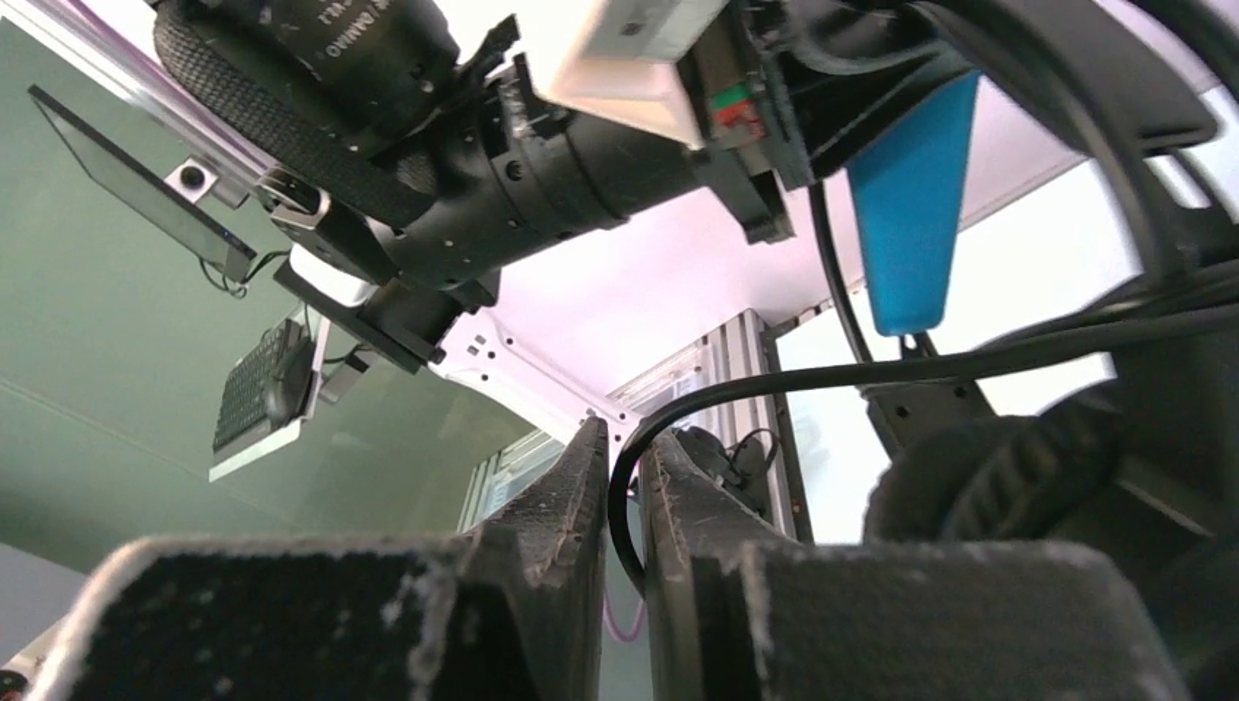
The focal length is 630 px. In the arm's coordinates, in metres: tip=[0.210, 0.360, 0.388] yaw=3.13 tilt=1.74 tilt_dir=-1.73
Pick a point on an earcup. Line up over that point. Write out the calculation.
Earcup: at (931, 473)
Going straight down, the gripper lands: below the picture
Error right in the picture ≈ 0.039 m
Error up in the picture ≈ 0.035 m
Picture right, in the arm's axes = (cos(yaw), sin(yaw)) = (cos(3.13), sin(3.13)) = (-1.000, 0.012)
Picture up, in the arm's axes = (-sin(yaw), cos(yaw)) = (-0.012, -1.000)
Move = error right × picture right + error up × picture up = 0.039 × (-1.000, 0.012) + 0.035 × (-0.012, -1.000) = (-0.039, -0.035) m
Target = tip + move = (0.210, 0.360) + (-0.039, -0.035) = (0.171, 0.325) m
Length of the move = √((-0.039)² + (-0.035)²) = 0.052 m
Lined up before moving (within 0.02 m)? 0.052 ≥ 0.02, so no
